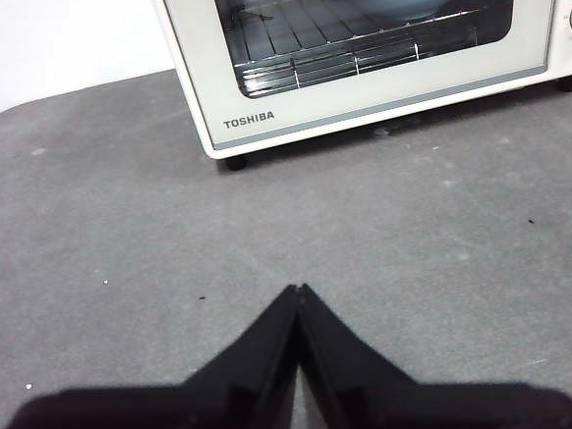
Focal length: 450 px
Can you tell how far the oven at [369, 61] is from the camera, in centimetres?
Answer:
Approximately 35.0 centimetres.
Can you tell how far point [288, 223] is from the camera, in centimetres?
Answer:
Approximately 33.0 centimetres.
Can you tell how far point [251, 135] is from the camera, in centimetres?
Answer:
Approximately 37.4 centimetres.
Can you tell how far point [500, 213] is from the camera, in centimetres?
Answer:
Approximately 29.4 centimetres.
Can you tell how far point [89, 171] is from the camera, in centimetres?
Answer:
Approximately 46.1 centimetres.
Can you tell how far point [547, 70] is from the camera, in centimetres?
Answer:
Approximately 36.8 centimetres.
